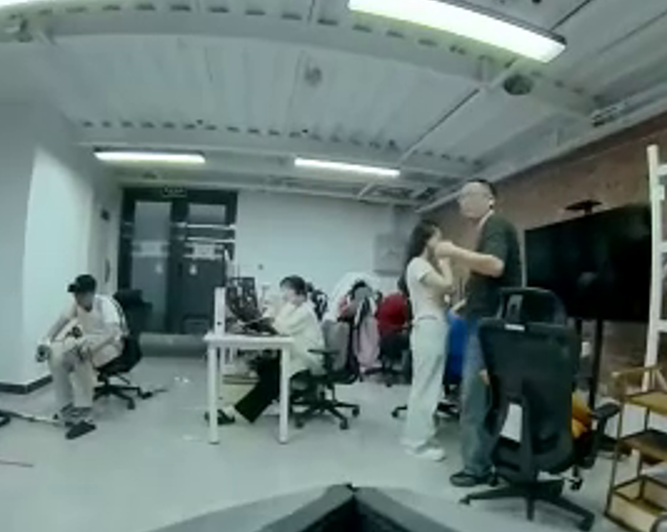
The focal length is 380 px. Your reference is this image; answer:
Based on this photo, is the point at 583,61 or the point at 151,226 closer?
the point at 583,61

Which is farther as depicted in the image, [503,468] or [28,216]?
[28,216]

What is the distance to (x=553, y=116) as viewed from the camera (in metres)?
3.242

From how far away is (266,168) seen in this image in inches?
191.02

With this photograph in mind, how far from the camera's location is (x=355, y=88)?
3230 millimetres

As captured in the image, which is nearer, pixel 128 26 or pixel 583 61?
pixel 128 26

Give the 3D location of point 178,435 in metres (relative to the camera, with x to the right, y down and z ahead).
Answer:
(-1.125, 1.205, 2.448)

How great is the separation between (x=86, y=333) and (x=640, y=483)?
12.800 feet

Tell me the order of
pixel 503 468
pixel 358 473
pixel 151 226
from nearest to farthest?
pixel 503 468 → pixel 358 473 → pixel 151 226

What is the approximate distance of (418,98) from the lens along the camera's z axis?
3.301 meters

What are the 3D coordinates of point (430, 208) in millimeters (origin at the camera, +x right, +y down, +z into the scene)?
(1424, -859, 5446)

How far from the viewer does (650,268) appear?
1834mm

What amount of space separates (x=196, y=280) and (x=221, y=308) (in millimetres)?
3107

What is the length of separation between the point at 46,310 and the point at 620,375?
15.605ft

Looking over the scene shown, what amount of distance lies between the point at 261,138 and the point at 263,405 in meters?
2.920

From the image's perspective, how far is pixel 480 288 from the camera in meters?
2.029

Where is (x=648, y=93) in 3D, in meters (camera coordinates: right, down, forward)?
(2.282, -1.327, 2.191)

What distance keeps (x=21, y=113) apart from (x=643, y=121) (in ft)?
17.780

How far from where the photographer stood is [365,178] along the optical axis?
511.8 centimetres

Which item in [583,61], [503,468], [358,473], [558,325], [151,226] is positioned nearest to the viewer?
[558,325]

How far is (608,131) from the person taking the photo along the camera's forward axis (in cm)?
259.4

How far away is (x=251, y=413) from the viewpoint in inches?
110.38

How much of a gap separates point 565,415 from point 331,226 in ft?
14.355
